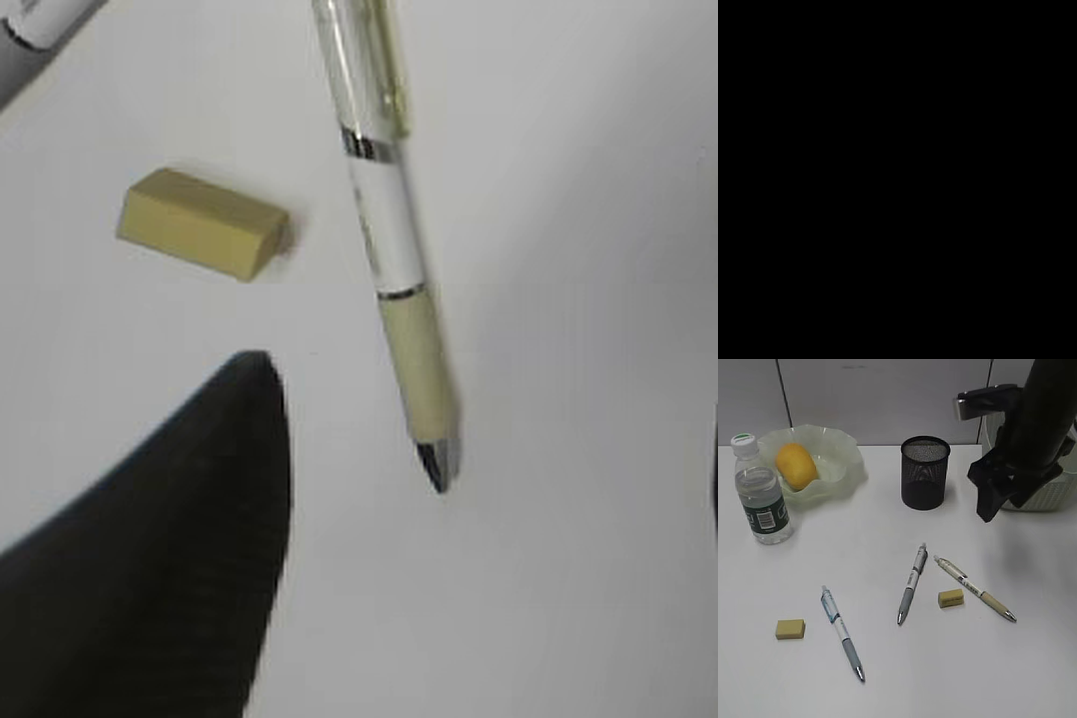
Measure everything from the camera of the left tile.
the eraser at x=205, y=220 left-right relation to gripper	Left
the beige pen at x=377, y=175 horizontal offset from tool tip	Left by 1 inch
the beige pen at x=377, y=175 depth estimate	9 inches
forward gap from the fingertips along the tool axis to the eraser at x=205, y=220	4 inches
